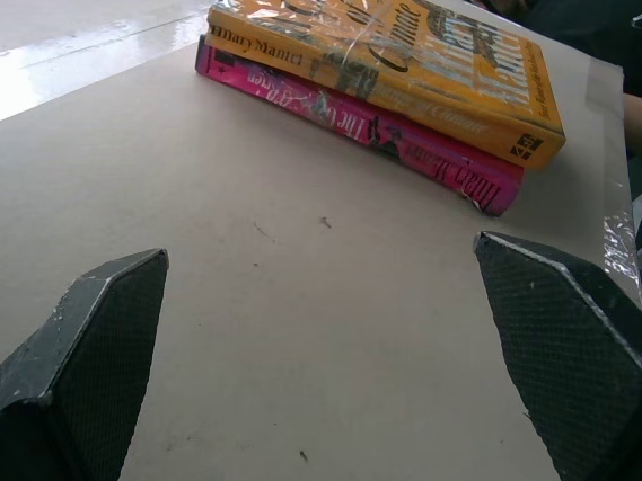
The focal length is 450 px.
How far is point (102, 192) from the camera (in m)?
0.190
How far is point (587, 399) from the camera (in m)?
0.065
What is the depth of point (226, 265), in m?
0.181
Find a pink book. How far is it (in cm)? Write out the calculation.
Position in the image: (371, 132)
Edges: (196, 60), (516, 195)
Size in the image = √((516 − 196)² + (195 − 60)²) = 347 px
Actual size ≈ 21.2 cm
Distance = focal length × actual size / size in the image = 450 × 21.2 / 347 = 27.5 cm
